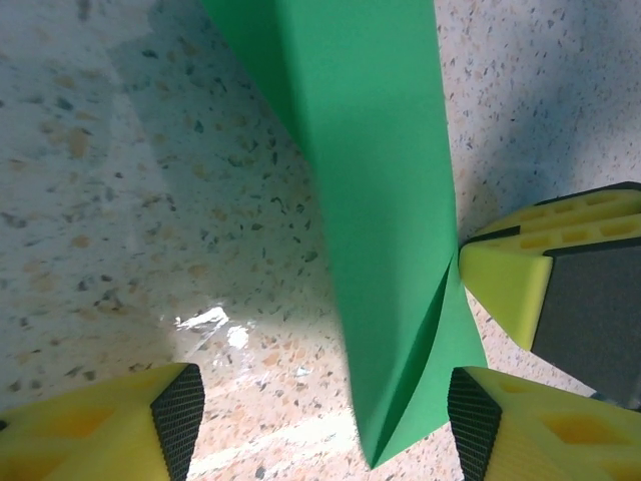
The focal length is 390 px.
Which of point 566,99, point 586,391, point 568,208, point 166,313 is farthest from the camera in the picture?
point 586,391

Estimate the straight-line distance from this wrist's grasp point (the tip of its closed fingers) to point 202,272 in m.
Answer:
0.041

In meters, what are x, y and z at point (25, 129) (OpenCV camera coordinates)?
(-0.054, -0.020, 0.071)

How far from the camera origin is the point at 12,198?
0.072 metres

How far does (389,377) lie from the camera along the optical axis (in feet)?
0.492

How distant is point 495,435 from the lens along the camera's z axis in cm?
7.0

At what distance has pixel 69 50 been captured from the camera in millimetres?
72

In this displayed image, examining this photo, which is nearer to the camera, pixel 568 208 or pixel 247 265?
pixel 247 265

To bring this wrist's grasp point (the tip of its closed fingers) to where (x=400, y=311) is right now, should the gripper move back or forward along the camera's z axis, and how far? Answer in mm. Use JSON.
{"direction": "forward", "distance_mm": 51}

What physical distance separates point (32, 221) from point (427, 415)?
0.532 feet

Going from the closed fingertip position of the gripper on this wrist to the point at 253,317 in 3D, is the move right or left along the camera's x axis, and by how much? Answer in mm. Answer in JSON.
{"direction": "left", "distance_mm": 20}

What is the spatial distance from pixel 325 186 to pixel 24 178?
6.9 cm

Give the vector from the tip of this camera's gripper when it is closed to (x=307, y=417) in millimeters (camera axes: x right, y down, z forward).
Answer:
(-6, 26, 39)

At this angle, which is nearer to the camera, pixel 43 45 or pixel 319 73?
pixel 43 45

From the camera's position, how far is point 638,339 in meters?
0.115

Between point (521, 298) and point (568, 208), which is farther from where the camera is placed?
point (568, 208)

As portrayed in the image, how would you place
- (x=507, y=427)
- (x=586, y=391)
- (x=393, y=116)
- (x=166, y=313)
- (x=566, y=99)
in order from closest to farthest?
(x=507, y=427) < (x=166, y=313) < (x=393, y=116) < (x=566, y=99) < (x=586, y=391)

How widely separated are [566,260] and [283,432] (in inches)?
4.09

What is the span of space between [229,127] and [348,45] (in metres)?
0.039

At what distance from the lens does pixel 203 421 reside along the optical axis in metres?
0.108

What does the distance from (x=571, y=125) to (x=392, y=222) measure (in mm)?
125

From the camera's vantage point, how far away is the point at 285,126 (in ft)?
0.331

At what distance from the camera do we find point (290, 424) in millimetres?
128

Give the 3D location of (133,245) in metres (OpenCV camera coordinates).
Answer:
(-0.042, 0.001, 0.087)

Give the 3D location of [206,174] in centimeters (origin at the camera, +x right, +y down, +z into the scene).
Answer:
(-2.7, -1.5, 9.2)

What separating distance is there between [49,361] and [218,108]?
0.066 metres

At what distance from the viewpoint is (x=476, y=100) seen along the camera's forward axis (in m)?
0.142
